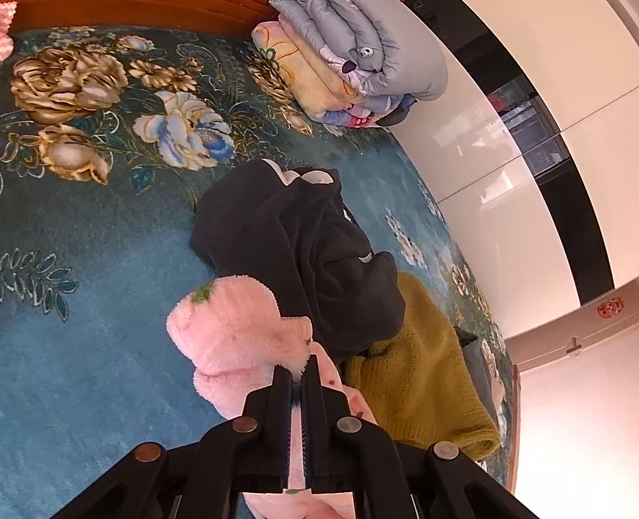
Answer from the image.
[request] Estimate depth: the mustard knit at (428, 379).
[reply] It's about 19.7 in away.
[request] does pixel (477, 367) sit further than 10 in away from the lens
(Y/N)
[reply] Y
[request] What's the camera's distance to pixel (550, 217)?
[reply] 55.1 in, roughly.
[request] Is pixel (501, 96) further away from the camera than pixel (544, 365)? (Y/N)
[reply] Y
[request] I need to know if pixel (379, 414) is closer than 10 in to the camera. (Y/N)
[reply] N
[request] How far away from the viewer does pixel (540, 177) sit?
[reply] I'd estimate 116.2 in.
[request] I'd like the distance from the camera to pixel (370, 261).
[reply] Close to 23.5 in.
